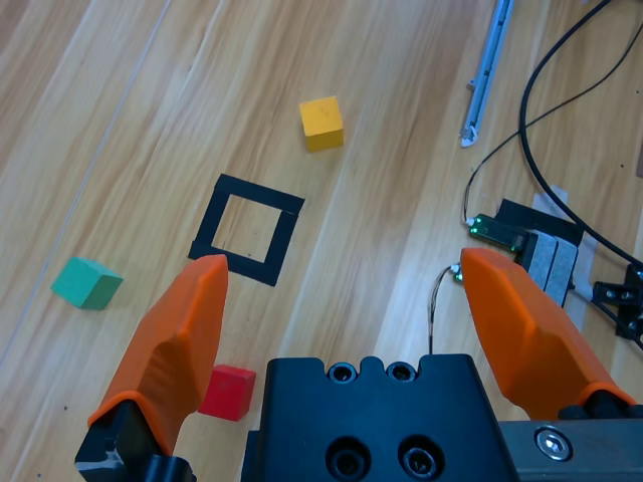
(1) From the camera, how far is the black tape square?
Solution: 44.8 cm
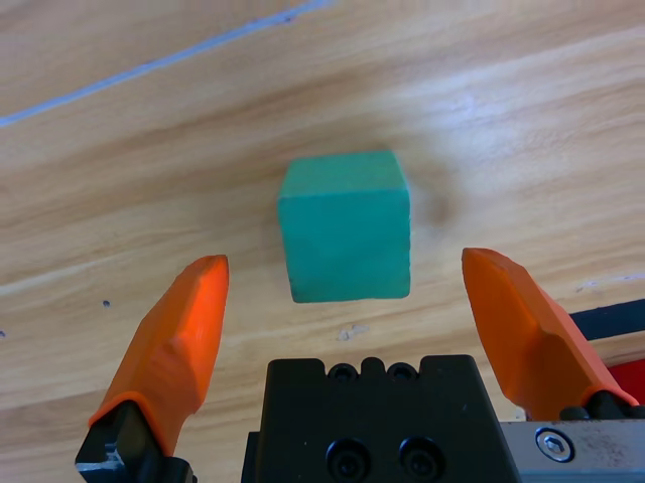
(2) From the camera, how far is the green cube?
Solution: 12.0 cm
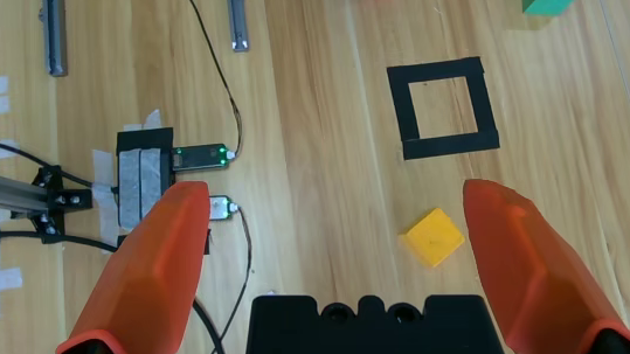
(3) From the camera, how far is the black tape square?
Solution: 49.0 cm
